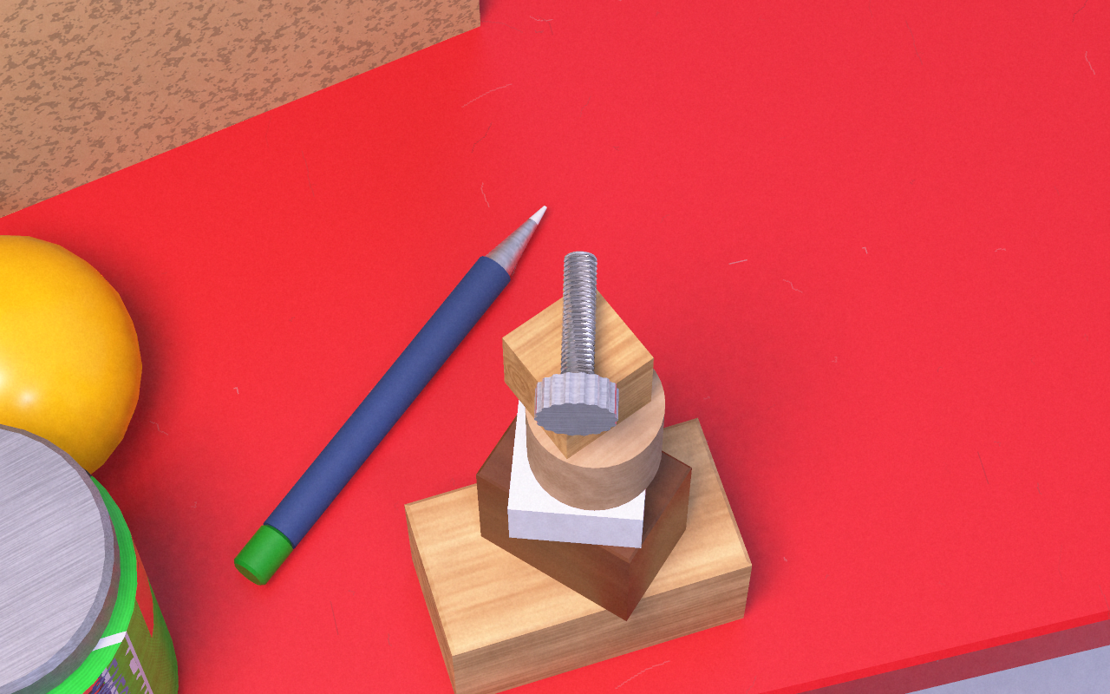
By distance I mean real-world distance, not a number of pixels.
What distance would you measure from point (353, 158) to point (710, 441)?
0.143m

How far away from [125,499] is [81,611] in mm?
132

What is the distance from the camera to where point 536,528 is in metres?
0.726

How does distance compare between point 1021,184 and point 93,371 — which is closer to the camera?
point 93,371

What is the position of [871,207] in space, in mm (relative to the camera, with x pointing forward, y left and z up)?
(875, -96, 42)

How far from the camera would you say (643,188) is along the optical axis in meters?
0.878

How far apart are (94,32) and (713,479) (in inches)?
8.44

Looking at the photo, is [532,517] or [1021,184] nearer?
[532,517]

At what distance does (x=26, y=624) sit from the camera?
0.705 metres

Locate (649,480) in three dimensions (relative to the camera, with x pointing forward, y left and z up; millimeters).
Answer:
(715, -23, -33)

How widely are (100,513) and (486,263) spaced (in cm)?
17.9

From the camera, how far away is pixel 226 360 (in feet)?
2.804

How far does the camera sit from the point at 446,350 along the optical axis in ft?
2.775

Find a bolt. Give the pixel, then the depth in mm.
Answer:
(577, 382), 651 mm

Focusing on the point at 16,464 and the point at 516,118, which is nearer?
the point at 16,464

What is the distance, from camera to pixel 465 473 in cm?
83.9

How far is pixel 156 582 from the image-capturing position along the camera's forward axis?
826mm

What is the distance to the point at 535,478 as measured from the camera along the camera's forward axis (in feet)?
2.358
